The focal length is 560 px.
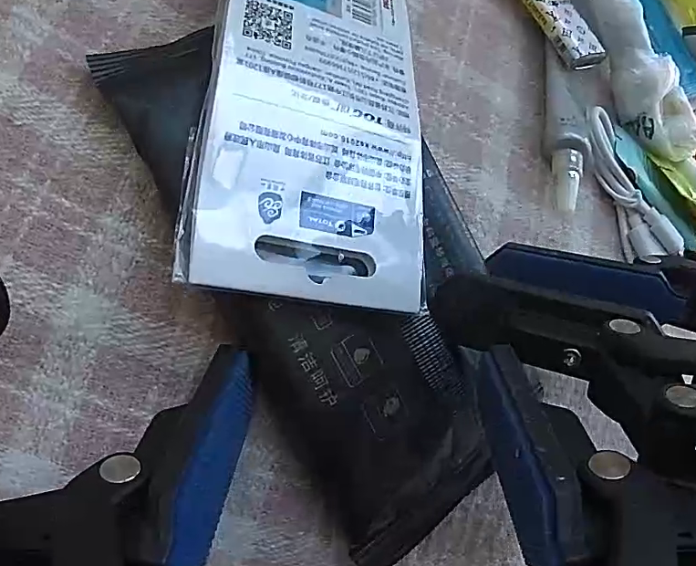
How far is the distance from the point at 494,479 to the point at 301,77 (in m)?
0.125

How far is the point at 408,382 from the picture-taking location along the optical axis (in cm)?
12.8

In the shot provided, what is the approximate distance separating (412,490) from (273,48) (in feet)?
0.354

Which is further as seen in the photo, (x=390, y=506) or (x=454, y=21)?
(x=454, y=21)

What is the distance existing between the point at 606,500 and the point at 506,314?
5.6cm

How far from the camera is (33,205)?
112 millimetres

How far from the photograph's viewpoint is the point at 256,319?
11.9cm

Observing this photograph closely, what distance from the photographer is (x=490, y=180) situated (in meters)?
0.178

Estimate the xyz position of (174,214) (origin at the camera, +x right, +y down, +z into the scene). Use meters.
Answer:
(-0.039, -0.015, 0.122)

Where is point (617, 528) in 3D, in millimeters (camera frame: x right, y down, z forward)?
(35, 34, 64)

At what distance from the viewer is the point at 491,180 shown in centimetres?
17.8

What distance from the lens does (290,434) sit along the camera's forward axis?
0.433 ft

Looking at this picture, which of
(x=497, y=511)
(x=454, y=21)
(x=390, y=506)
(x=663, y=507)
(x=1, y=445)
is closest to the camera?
(x=663, y=507)

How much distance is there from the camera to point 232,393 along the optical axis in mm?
108

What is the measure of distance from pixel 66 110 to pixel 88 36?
0.073 ft

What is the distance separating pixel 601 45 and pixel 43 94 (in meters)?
0.224

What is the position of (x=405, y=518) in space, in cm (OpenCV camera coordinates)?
(1.3, 5.6, 12.4)

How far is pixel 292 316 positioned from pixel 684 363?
8.0cm

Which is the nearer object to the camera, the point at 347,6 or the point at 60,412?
the point at 60,412

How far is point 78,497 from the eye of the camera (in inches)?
2.84

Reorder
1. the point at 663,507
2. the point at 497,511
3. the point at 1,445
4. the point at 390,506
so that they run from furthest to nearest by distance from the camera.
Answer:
1. the point at 497,511
2. the point at 390,506
3. the point at 1,445
4. the point at 663,507

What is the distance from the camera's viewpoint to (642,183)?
20.3 centimetres

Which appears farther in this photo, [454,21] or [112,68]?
[454,21]
